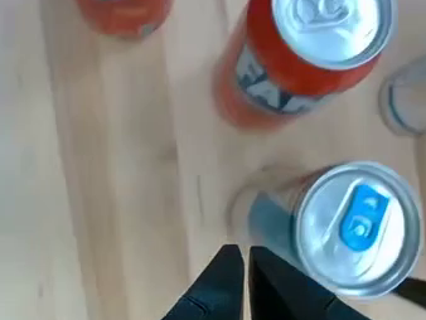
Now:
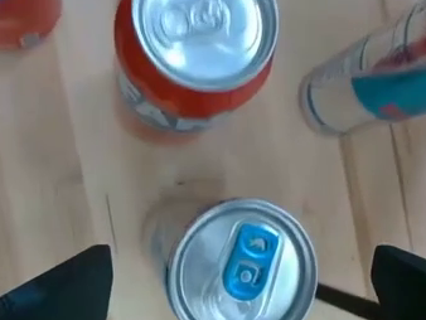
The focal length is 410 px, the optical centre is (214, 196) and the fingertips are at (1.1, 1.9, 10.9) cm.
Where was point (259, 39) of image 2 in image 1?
[375, 29]
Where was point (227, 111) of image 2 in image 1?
[336, 93]
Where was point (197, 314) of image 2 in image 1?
[318, 263]
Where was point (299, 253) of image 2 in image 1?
[405, 213]
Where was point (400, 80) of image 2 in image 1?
out of view
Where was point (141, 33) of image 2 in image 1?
[277, 15]
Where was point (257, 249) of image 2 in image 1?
[369, 207]
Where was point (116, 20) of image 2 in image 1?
[253, 3]
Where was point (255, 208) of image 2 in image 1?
[368, 171]
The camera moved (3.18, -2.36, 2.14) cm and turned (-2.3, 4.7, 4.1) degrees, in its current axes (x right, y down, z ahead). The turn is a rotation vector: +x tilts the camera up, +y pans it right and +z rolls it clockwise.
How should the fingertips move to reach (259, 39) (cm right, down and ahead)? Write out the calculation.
Match in image 1: (375, 29)
Lens distortion: small
Without the rotation = (375, 29) rotated by (2.3, -4.7, -4.1) degrees = (327, 4)
Disparity in x = 327 - 259 = 68 px
Pixels from centre = 327 - 214 = 113 px
Depth = (focal length * move right - pixels from centre * move ahead) / disparity = (410 * 3.18 - 113 * 2.14) / 68 = (1303.8 - 241.82) / 68 = 1061.98 / 68 = 15.6 cm
Right of the camera = (x - centre x) * depth / focal length = (259 - 214) * 15.6 / 410 = 1.7 cm
Down from the camera = (y - centre y) * depth / focal length = (39 - 196) * 15.6 / 410 = -6.0 cm
From the fingertips = (right, down, depth) - fingertips = (1.7, -6.0, 15.6) - (1.1, 1.9, 10.9) = (0.6, -7.9, 4.7) cm
Is that point where the fingertips would close? no
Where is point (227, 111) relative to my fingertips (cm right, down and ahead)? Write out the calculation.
Match in image 1: (336, 93)
Lens distortion: small
Without the rotation = (336, 93) rotated by (2.3, -4.7, -4.1) degrees = (293, 70)
Disparity in x = 293 - 227 = 66 px
Pixels from centre = 293 - 214 = 79 px
Depth = (focal length * move right - pixels from centre * move ahead) / disparity = (410 * 3.18 - 79 * 2.14) / 66 = (1303.8 - 169.06) / 66 = 1134.74 / 66 = 17.2 cm
Right of the camera = (x - centre x) * depth / focal length = (227 - 214) * 17.2 / 410 = 0.5 cm
Down from the camera = (y - centre y) * depth / focal length = (111 - 196) * 17.2 / 410 = -3.6 cm
From the fingertips = (right, down, depth) - fingertips = (0.5, -3.6, 17.2) - (1.1, 1.9, 10.9) = (-0.6, -5.5, 6.3) cm
Is that point where the fingertips would close? no
